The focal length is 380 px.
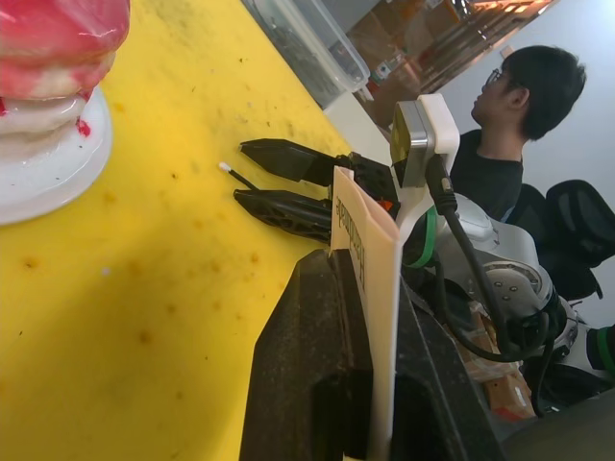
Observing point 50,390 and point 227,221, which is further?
point 227,221

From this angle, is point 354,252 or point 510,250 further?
point 510,250

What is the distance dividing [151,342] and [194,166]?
0.349 ft

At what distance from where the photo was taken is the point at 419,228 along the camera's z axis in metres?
0.260

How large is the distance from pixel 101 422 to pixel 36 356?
0.029 meters

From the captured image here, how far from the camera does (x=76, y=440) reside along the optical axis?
0.114 m

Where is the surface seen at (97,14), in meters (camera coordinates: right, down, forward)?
(-0.063, -0.065, 0.113)

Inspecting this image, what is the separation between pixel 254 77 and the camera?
337 millimetres

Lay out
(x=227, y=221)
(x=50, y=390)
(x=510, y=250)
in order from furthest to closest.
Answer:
(x=510, y=250) > (x=227, y=221) > (x=50, y=390)

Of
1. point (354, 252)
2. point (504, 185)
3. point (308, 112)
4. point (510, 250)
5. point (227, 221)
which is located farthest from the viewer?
point (504, 185)

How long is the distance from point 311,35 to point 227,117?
0.203 metres

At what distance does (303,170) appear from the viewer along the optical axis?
0.272 metres

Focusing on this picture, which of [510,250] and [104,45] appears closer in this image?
[104,45]

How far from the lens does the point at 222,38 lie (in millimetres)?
326

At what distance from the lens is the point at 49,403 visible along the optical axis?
11.3 centimetres

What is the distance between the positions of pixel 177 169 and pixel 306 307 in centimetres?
16.2

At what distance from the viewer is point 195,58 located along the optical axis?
0.276m

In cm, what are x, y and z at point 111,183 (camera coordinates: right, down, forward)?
(-8.7, -2.1, 16.8)

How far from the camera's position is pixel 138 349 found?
0.140 m

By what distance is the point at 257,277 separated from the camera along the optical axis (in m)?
0.210

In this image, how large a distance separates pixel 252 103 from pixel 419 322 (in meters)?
0.276

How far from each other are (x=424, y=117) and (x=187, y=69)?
0.163m

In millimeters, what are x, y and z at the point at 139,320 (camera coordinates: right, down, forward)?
(-65, 35, 146)
